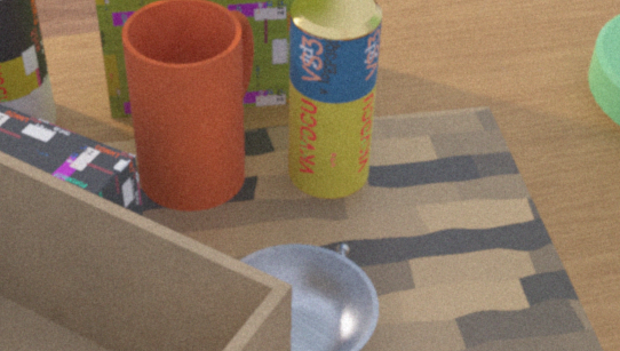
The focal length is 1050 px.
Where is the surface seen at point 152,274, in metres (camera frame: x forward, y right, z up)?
(0.513, -0.076, -0.048)

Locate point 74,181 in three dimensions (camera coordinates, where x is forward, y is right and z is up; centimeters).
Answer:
(57.7, -12.8, -0.3)

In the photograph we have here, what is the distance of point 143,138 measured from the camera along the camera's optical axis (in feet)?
2.11

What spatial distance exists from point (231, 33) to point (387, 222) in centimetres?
15.3

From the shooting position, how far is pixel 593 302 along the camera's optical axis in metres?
0.62

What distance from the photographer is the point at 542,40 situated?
81.6 centimetres

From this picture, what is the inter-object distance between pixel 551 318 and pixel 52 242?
28.8 centimetres

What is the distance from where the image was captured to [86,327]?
0.58 meters

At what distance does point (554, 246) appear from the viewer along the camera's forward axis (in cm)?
65.5

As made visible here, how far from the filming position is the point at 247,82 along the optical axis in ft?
2.31

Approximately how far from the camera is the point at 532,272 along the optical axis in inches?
25.13

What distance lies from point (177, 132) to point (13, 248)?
0.12 metres

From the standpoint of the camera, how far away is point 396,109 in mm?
750

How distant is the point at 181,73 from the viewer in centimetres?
59.4

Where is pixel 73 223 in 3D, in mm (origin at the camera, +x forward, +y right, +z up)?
(522, -116, -24)
